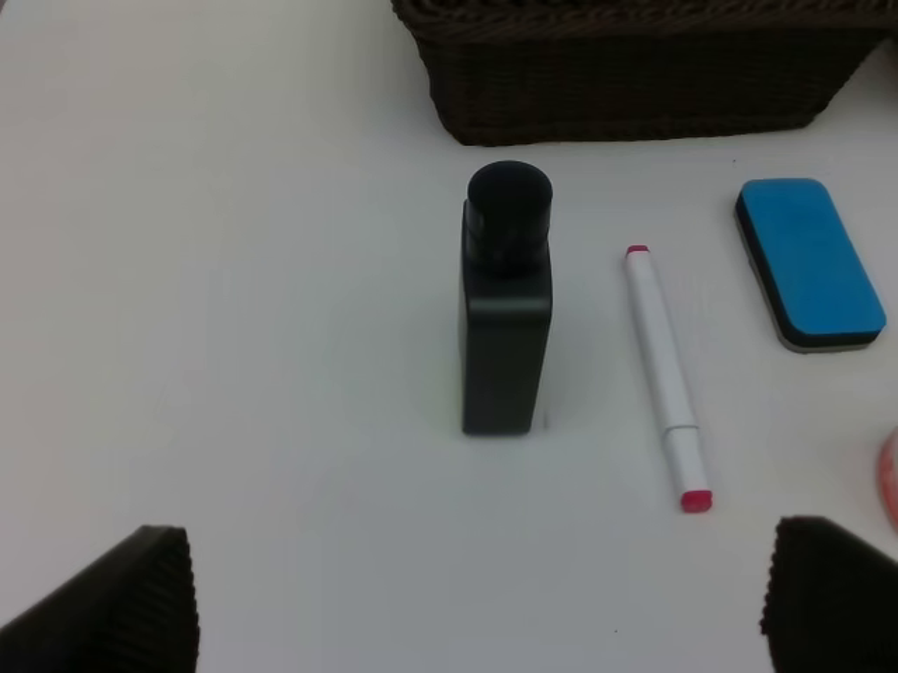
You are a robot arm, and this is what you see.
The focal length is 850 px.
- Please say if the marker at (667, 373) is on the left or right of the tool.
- Right
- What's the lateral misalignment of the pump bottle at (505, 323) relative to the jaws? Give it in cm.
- 1.7 cm right
